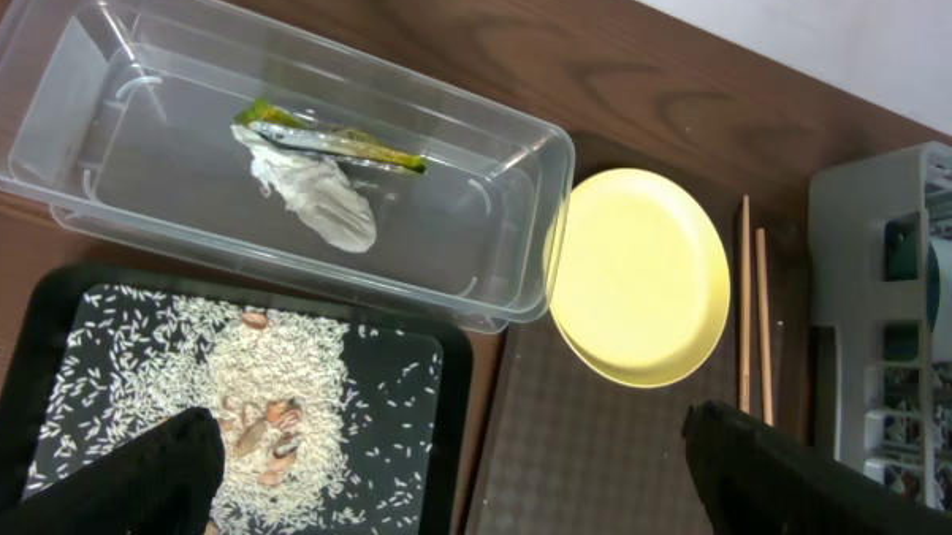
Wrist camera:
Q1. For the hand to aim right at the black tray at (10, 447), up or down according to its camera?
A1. down

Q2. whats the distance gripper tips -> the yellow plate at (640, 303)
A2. ~39.3 cm

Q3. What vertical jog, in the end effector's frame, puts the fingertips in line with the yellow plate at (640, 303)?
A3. 16.7 cm down

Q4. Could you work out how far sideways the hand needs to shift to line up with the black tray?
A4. 25.7 cm to the left

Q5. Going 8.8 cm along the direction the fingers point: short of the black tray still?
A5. yes

